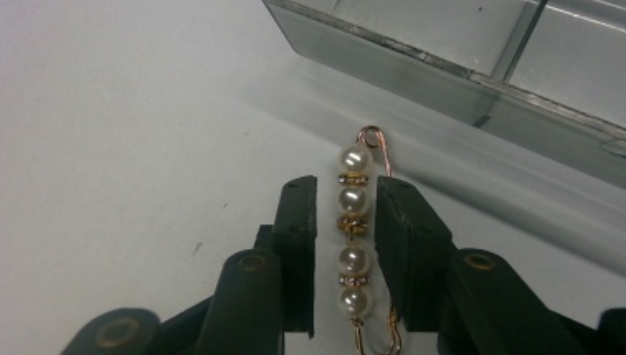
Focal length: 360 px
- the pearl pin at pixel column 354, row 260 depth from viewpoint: 10.4 cm
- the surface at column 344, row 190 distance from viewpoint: 10.5 cm
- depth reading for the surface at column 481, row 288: 6.0 cm
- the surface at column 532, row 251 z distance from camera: 11.0 cm
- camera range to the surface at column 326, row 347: 12.1 cm
